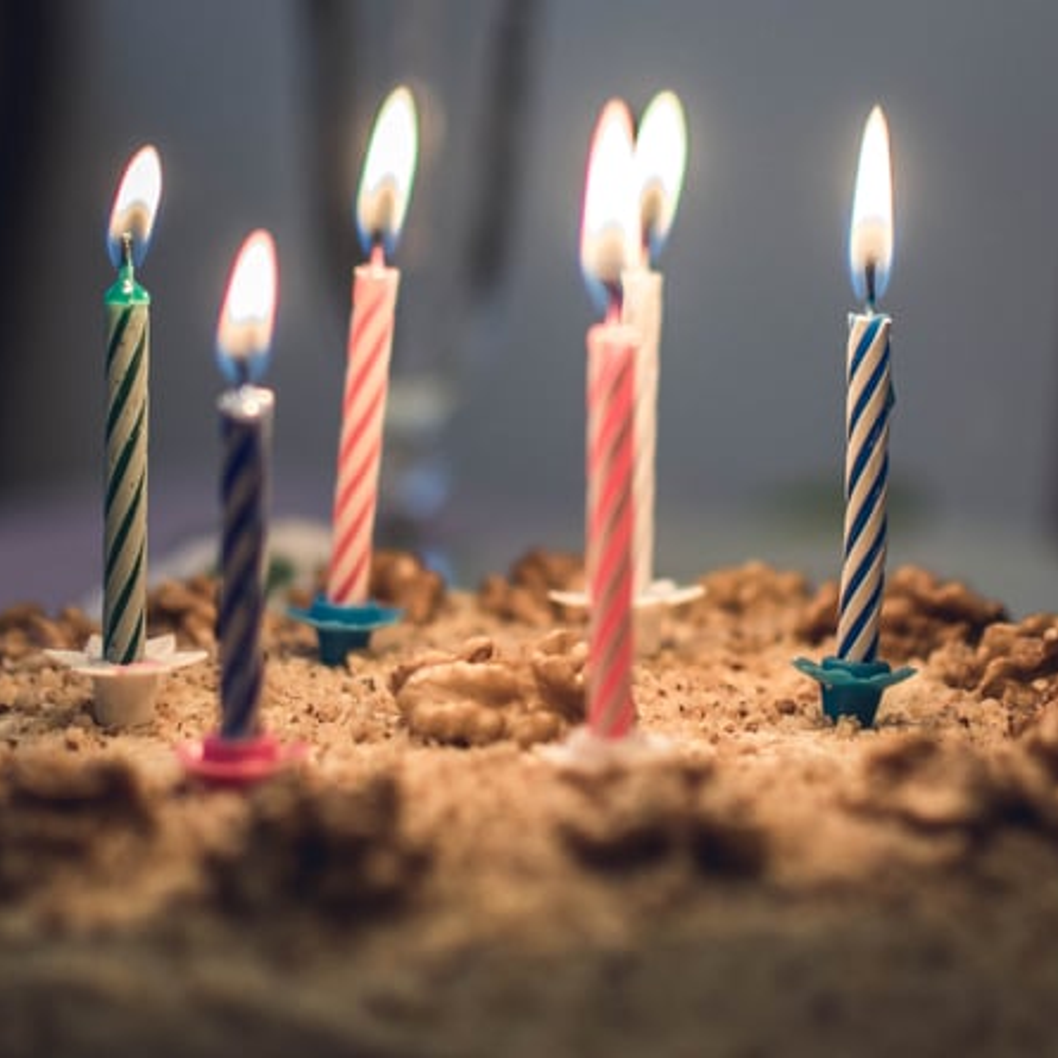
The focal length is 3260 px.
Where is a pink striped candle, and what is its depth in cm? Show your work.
Pixel: (609, 424)
Opposite edges: (609, 738), (614, 101)
Apparent span = √((614 − 609)² + (738 − 101)²) = 637 px
Real span ≈ 8.0 cm
Depth = focal length × real span / apparent span = 3260 × 8.0 / 637 = 40.9 cm
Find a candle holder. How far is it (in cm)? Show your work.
Pixel: (127, 681)
Opposite edges: (51, 659), (203, 659)
Apparent span = 203 − 51 = 152 px
Real span ≈ 2.1 cm
Depth = focal length × real span / apparent span = 3260 × 2.1 / 152 = 45.0 cm
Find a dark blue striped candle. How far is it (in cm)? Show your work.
Pixel: (868, 402)
Opposite edges: (859, 659), (878, 108)
Apparent span = √((878 − 859)² + (659 − 108)²) = 551 px
Real span ≈ 7.5 cm
Depth = focal length × real span / apparent span = 3260 × 7.5 / 551 = 44.4 cm
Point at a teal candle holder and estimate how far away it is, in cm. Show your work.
Pixel: (852, 685)
Opposite edges: (795, 664), (916, 671)
Apparent span = √((916 − 795)² + (671 − 664)²) = 121 px
Real span ≈ 1.7 cm
Depth = focal length × real span / apparent span = 3260 × 1.7 / 121 = 45.8 cm
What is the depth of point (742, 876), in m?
0.38
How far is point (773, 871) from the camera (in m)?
0.38
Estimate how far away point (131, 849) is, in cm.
38.6
